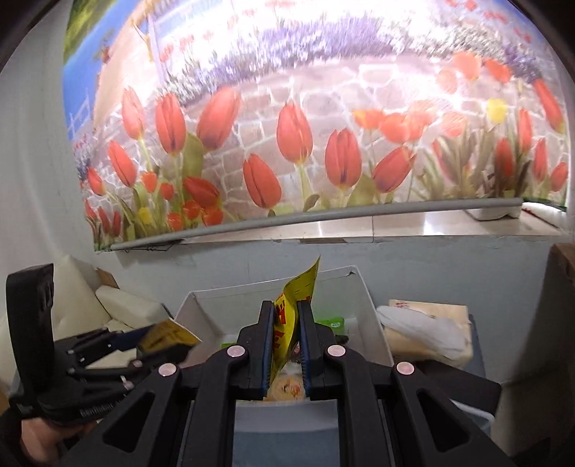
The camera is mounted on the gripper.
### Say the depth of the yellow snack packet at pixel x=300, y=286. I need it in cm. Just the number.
11.1

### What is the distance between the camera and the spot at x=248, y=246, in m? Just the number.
0.481

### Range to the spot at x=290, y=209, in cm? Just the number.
39.9

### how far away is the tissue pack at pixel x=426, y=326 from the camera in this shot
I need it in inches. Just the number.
8.2

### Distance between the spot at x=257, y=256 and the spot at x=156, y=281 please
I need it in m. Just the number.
0.468

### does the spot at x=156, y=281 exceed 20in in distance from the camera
Yes.

